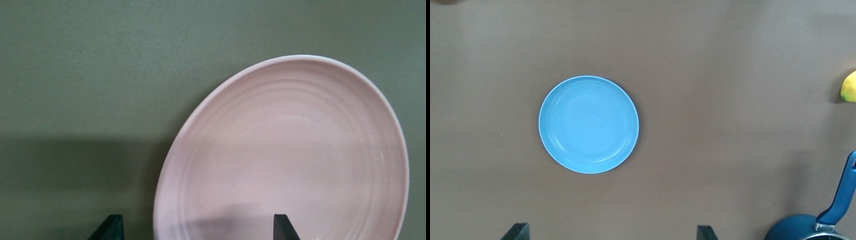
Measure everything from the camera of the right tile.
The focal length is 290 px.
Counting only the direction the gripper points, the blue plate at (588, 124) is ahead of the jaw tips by 42.9 centimetres.
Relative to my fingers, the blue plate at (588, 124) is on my left.
